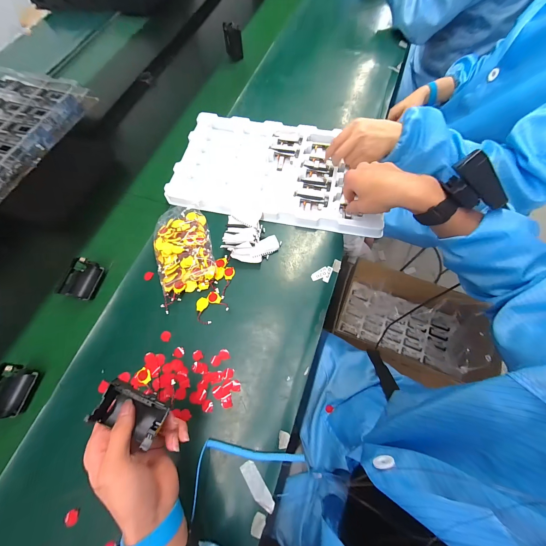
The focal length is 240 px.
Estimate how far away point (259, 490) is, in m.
0.312
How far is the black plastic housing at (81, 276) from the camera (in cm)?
43.0
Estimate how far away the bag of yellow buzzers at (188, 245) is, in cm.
43.2
